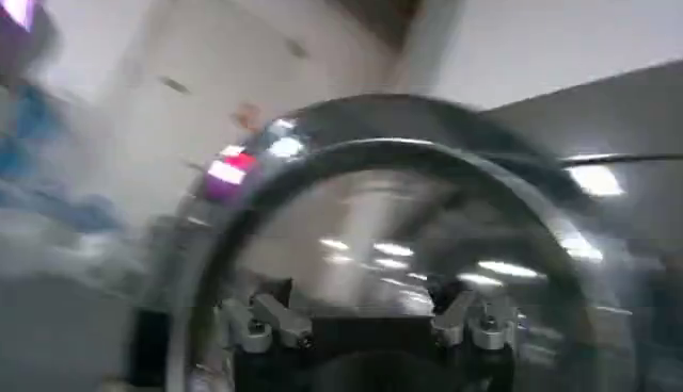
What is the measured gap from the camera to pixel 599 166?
45.1cm

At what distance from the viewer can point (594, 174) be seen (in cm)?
45.3

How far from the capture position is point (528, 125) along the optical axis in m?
0.61
